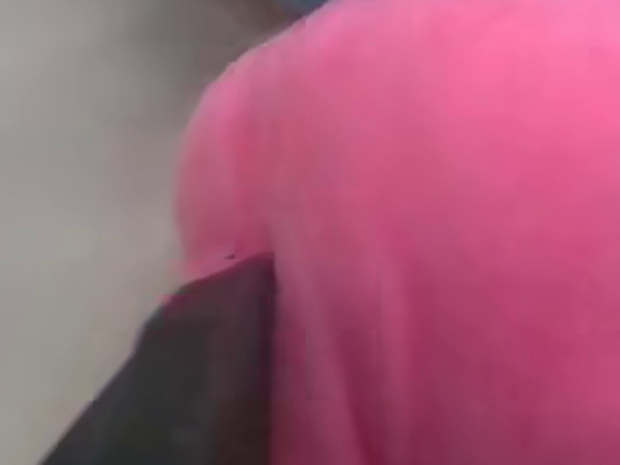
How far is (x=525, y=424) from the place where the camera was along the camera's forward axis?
0.248 feet

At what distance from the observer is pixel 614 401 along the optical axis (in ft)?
0.239

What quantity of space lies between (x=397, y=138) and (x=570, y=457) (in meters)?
0.032

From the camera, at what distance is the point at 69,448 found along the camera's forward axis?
6.7 cm

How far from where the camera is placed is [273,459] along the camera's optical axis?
9.0 centimetres

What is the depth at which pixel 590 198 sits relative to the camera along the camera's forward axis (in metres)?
0.073

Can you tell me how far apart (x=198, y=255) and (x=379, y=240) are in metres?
0.034

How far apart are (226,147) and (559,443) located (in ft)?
0.166

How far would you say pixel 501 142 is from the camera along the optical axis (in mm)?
75

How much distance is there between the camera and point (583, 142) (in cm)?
7.3

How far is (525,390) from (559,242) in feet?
0.044

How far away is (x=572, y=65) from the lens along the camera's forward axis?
0.076m

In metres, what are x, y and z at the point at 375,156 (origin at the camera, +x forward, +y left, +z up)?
(0.081, -0.006, 0.007)

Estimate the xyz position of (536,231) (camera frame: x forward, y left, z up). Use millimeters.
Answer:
(74, -19, 0)

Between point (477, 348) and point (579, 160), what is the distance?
0.061 feet

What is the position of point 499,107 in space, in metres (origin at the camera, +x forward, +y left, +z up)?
(0.076, -0.017, 0.011)

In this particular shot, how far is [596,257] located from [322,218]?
2.7 cm

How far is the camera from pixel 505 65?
0.252 ft
